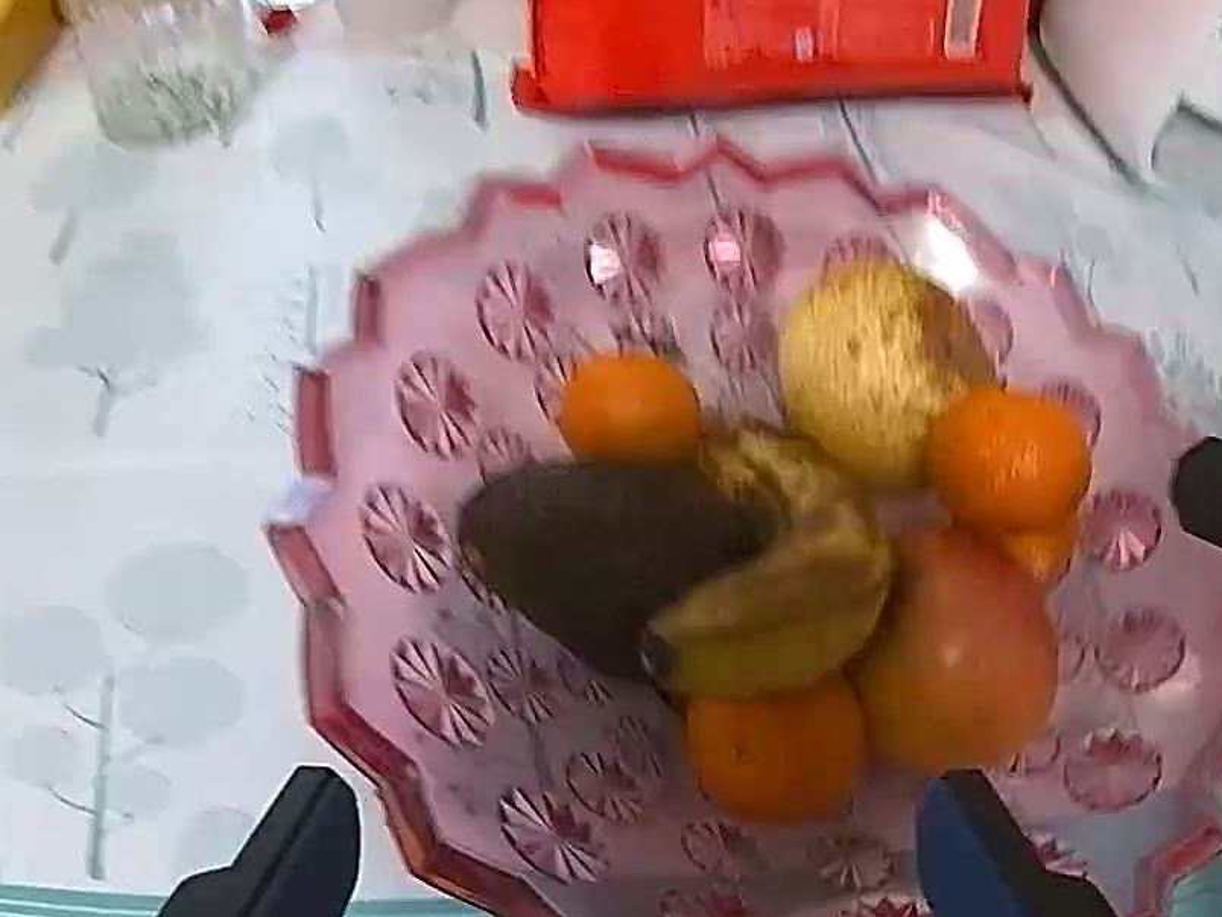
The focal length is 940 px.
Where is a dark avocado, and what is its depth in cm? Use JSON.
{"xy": [576, 545], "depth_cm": 22.6}
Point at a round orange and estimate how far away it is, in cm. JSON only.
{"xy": [780, 758], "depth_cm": 22.1}
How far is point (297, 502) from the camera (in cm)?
20.5
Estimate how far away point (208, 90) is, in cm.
35.2
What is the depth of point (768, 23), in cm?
37.1
